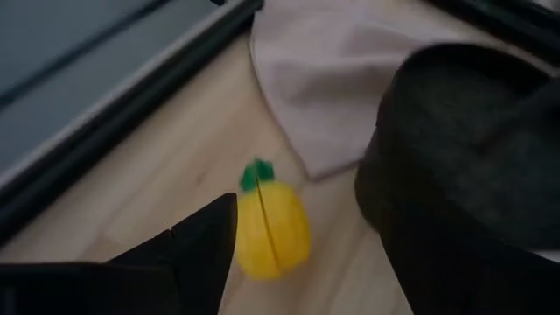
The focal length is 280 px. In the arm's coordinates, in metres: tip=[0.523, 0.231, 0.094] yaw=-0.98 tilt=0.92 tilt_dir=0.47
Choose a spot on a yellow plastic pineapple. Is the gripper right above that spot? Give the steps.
Yellow plastic pineapple: pixel (273, 243)
Going straight down, the gripper lands at: (287, 245)
Gap right in the picture ≈ -0.007 m
Gap up in the picture ≈ 0.000 m
Picture right, in the arm's axes = (cos(yaw), sin(yaw)) = (cos(-0.98), sin(-0.98)) = (0.557, -0.830)
Picture up, in the arm's axes = (-sin(yaw), cos(yaw)) = (0.830, 0.557)
Move = gap right × picture right + gap up × picture up = -0.007 × (0.557, -0.830) + 0.000 × (0.830, 0.557) = (-0.004, 0.006) m
New position = tip + move = (0.523, 0.231) + (-0.004, 0.006) = (0.519, 0.237) m
Distance to move = √((-0.004)² + 0.006²) = 0.007 m
Lined up (within 0.02 m)? 0.007 < 0.02, so yes
